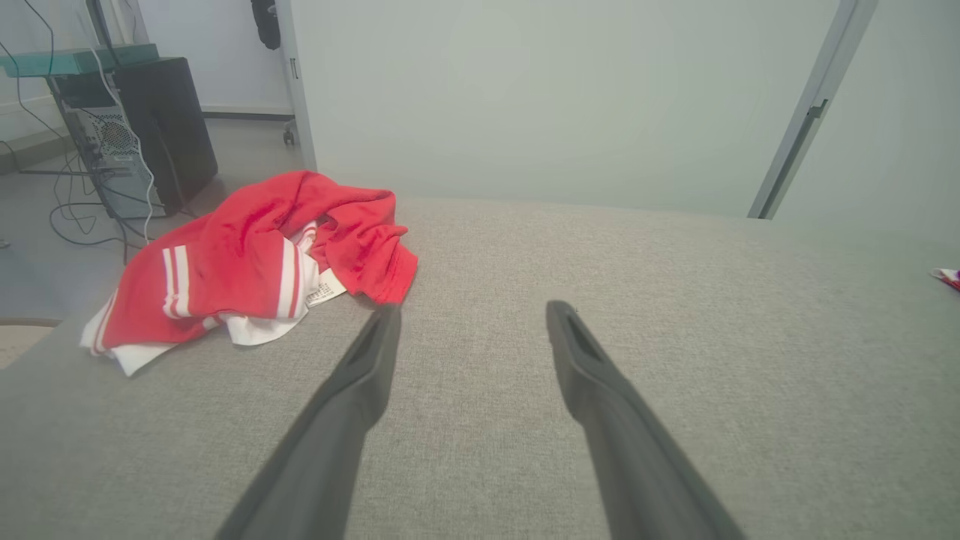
(1) Could you tell me the width of the computer tower? A rough figure will do.
Solution: about 44 centimetres
(2) Need to know the nearer one: the computer tower or the white label at (331, 289).
Solution: the white label
